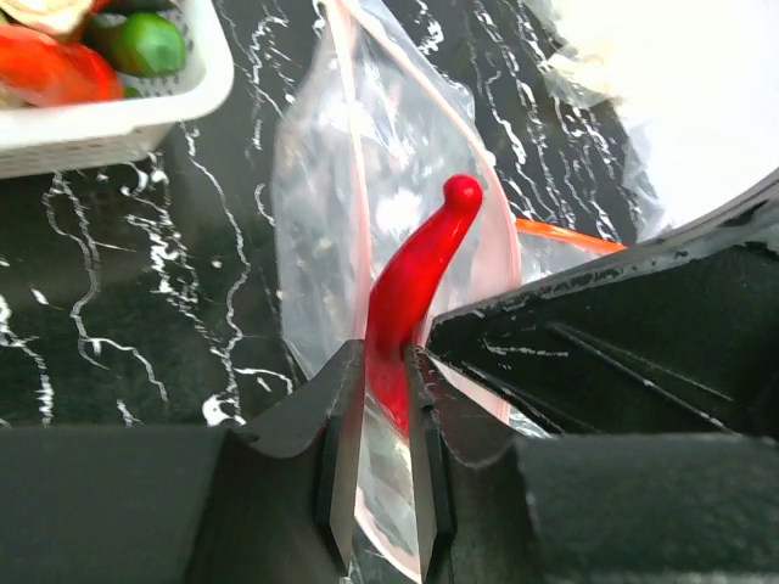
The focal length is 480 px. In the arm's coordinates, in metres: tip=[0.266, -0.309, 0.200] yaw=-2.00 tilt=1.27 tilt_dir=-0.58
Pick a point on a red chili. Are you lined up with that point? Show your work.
Red chili: at (407, 285)
Where the gripper would land if lowered vertically: (385, 357)
Offset right in the image ≈ -0.003 m
Offset up in the image ≈ 0.016 m
Image right, in the arm's axes = (cos(yaw), sin(yaw)) = (cos(-2.00), sin(-2.00)) = (-0.416, -0.909)
Image up, in the arm's axes = (-sin(yaw), cos(yaw)) = (0.909, -0.416)
Move = offset right * image right + offset up * image up = -0.003 * (-0.416, -0.909) + 0.016 * (0.909, -0.416) = (0.016, -0.004) m
New position = tip + move = (0.266, -0.309) + (0.016, -0.004) = (0.282, -0.313) m
Length of the move = sqrt(0.016^2 + (-0.004)^2) = 0.016 m
Lined up (within 0.02 m)? 0.016 < 0.02, so yes
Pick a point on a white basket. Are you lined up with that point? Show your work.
White basket: at (110, 133)
Where the gripper would land if lowered vertically: (385, 357)
Offset right in the image ≈ -0.103 m
Offset up in the image ≈ 0.115 m
Image right, in the arm's axes = (cos(yaw), sin(yaw)) = (cos(-2.00), sin(-2.00)) = (-0.416, -0.909)
Image up, in the arm's axes = (-sin(yaw), cos(yaw)) = (0.909, -0.416)
Move = offset right * image right + offset up * image up = -0.103 * (-0.416, -0.909) + 0.115 * (0.909, -0.416) = (0.147, 0.046) m
New position = tip + move = (0.266, -0.309) + (0.147, 0.046) = (0.413, -0.263) m
Length of the move = sqrt(0.147^2 + 0.046^2) = 0.154 m
Lined up (within 0.02 m)? 0.154 >= 0.02, so no
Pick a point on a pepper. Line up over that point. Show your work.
Pepper: at (44, 72)
Where the gripper would land if lowered vertically: (385, 357)
Offset right in the image ≈ -0.125 m
Offset up in the image ≈ 0.113 m
Image right, in the arm's axes = (cos(yaw), sin(yaw)) = (cos(-2.00), sin(-2.00)) = (-0.416, -0.909)
Image up, in the arm's axes = (-sin(yaw), cos(yaw)) = (0.909, -0.416)
Move = offset right * image right + offset up * image up = -0.125 * (-0.416, -0.909) + 0.113 * (0.909, -0.416) = (0.155, 0.067) m
New position = tip + move = (0.266, -0.309) + (0.155, 0.067) = (0.421, -0.242) m
Length of the move = sqrt(0.155^2 + 0.067^2) = 0.169 m
Lined up before the move (within 0.02 m)? 0.169 >= 0.02, so no
